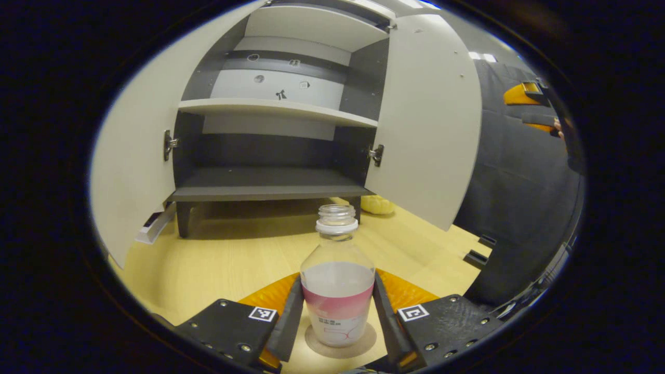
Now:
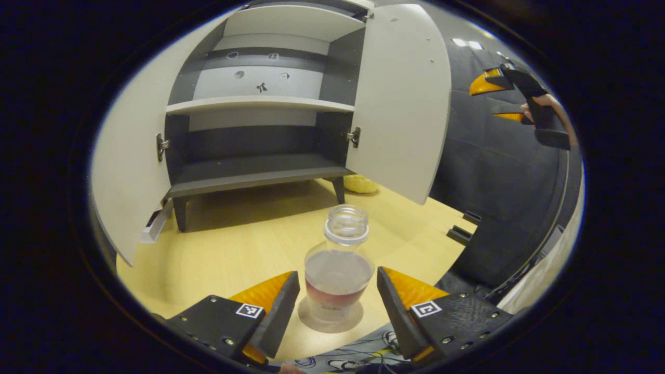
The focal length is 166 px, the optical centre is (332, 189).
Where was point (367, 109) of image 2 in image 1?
[391, 124]
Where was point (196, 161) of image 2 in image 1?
[207, 165]
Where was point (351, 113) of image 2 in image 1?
[374, 129]
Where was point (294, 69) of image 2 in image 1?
[315, 79]
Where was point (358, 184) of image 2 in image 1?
[373, 205]
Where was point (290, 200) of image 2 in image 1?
[302, 217]
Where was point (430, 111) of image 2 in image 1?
[459, 130]
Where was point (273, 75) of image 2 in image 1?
[293, 82]
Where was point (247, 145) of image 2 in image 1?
[261, 155]
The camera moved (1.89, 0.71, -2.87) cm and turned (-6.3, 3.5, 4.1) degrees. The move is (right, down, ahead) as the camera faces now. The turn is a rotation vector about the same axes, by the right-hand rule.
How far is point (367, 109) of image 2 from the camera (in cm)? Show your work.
Same point in image 1: (391, 124)
Lens distortion: too large to triangulate
Depth by eye ≈ 36.8 cm
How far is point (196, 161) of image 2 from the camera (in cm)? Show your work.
Same point in image 1: (207, 165)
Lens distortion: too large to triangulate
Depth by eye ≈ 45.0 cm
